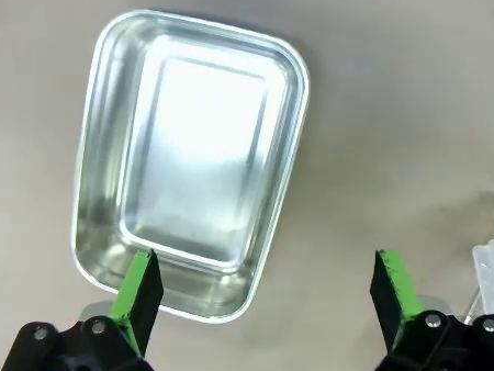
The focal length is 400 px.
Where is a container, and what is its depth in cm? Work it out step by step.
Pixel: (194, 108)
Edges: (80, 141), (285, 189)
Apparent size = sqrt((285 - 80)^2 + (189 - 141)^2) = 211 px
Actual size ≈ 13.7 cm
Depth = focal length * actual size / apparent size = 400 * 13.7 / 211 = 26.0 cm
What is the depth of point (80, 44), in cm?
27.5
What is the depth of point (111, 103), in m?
0.258
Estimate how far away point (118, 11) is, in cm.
26.8
